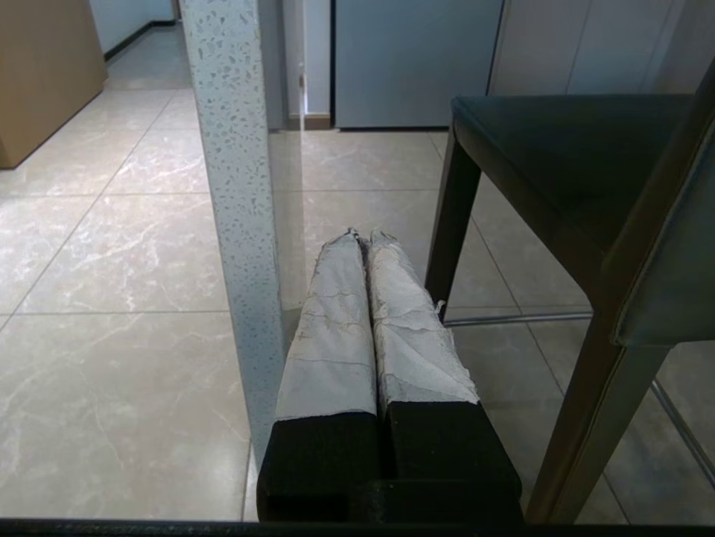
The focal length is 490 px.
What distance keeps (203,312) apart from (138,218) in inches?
20.07

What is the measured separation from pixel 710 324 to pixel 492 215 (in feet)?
3.995

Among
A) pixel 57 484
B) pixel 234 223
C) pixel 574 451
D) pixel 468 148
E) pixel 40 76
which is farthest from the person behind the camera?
pixel 40 76

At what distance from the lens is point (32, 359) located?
954 mm

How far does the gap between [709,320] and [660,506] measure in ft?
2.106

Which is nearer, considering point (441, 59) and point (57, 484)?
point (57, 484)

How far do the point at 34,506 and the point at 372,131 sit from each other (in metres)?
1.732

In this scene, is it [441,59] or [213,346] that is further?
[441,59]

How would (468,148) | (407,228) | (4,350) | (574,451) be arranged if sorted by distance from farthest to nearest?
(407,228), (4,350), (468,148), (574,451)

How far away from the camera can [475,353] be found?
1051 millimetres

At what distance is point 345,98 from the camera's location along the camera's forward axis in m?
1.940

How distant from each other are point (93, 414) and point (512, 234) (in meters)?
1.157

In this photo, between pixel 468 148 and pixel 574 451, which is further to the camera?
pixel 468 148

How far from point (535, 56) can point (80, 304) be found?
1883mm

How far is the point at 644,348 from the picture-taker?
1.132ft

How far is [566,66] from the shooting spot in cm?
203.1

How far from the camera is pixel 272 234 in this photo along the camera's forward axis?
0.320 m

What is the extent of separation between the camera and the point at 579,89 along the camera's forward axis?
2.090m

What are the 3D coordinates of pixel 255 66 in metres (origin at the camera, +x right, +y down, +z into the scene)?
(-0.055, -0.107, 0.254)

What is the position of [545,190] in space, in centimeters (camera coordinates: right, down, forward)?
(16.5, -6.9, 44.3)

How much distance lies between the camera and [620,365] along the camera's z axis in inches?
13.84

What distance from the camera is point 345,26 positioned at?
1.795 meters

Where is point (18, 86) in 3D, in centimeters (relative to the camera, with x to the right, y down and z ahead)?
(-126.5, -67.8, 170.0)
